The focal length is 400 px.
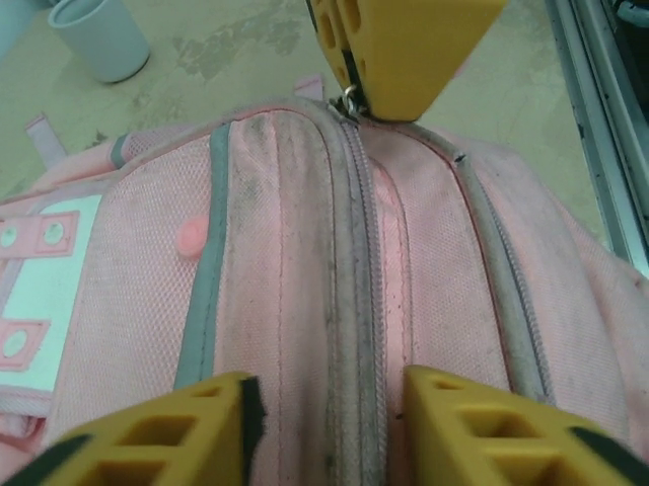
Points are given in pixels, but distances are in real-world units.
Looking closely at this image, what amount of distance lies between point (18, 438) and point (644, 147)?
373 mm

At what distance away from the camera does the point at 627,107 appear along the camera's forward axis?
0.265 metres

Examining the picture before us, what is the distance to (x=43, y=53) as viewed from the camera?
0.558 metres

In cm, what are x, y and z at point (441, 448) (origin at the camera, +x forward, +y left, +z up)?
(6.3, -1.9, -3.3)

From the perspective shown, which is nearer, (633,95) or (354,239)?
(354,239)

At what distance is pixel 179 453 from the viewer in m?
0.059

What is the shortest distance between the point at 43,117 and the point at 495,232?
1.763 feet

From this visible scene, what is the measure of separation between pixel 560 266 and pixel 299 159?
8.8cm

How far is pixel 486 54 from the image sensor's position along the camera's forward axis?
33.1cm

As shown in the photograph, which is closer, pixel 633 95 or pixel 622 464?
pixel 622 464

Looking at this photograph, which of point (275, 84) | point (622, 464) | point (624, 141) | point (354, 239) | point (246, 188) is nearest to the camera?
point (622, 464)

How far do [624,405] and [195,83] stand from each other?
43.5 centimetres

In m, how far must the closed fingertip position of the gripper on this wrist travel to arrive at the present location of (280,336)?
0.018

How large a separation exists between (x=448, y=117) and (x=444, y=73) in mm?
237

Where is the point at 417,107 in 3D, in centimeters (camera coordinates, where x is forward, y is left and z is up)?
(9.3, -2.3, 3.2)

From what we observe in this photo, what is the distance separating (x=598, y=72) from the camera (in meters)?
0.293

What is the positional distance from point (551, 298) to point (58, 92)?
577 mm

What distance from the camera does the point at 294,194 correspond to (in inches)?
4.27

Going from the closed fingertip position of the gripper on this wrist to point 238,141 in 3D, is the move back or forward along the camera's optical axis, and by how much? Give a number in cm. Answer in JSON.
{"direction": "forward", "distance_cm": 3.2}

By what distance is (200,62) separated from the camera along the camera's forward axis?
17.25 inches

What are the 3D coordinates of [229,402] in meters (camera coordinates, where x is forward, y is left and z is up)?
(0.074, 0.017, -0.030)

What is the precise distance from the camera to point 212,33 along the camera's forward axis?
46.2 centimetres

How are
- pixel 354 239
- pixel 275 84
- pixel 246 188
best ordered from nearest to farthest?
pixel 354 239 → pixel 246 188 → pixel 275 84

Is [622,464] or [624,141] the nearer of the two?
[622,464]

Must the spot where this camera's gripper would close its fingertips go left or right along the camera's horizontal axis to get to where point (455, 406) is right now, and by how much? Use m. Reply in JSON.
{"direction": "right", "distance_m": 0.022}

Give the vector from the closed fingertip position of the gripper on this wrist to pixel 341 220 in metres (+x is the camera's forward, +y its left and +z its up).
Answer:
(0.004, -0.003, 0.040)

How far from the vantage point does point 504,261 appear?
4.27 inches
